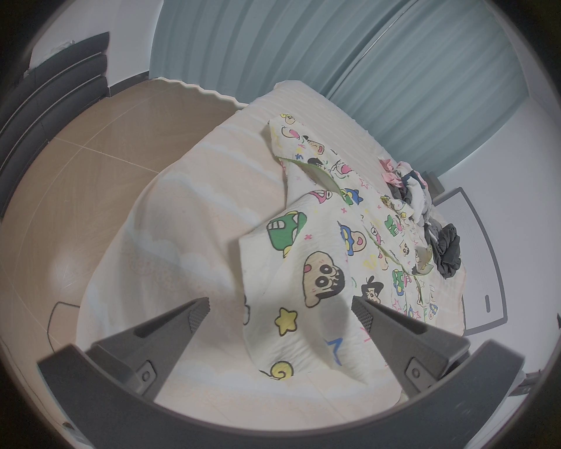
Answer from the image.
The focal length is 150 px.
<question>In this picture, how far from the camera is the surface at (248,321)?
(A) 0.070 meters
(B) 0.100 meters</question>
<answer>(B) 0.100 meters</answer>
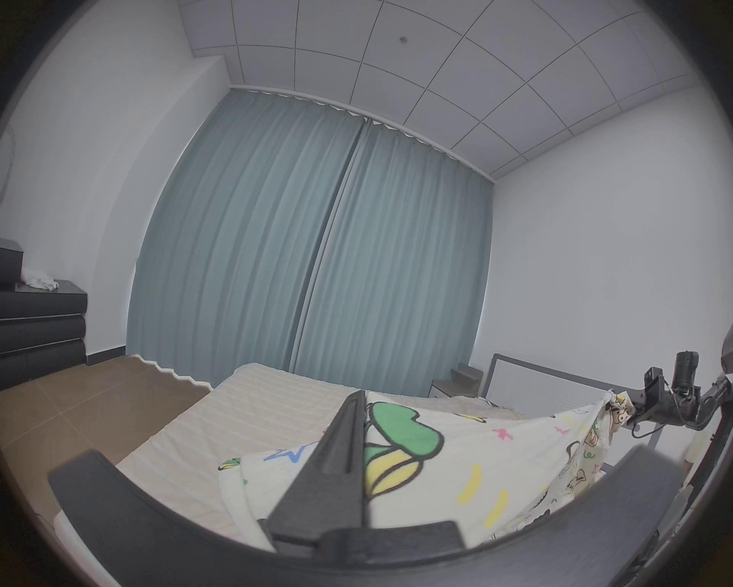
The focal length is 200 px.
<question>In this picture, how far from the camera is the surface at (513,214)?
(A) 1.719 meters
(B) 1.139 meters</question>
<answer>(A) 1.719 meters</answer>
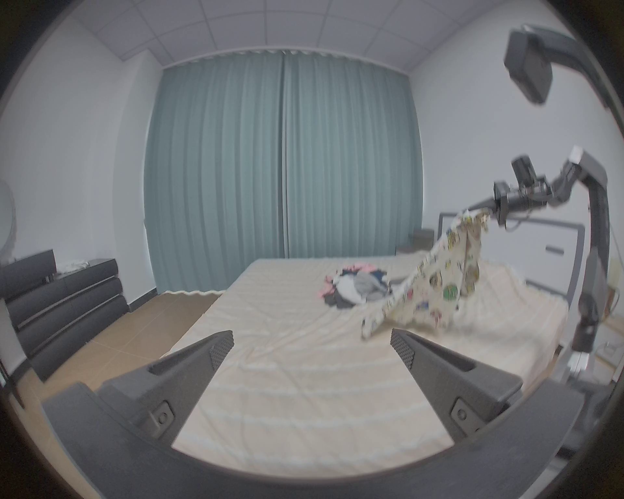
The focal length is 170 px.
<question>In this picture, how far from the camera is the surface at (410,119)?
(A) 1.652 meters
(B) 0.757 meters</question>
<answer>(A) 1.652 meters</answer>
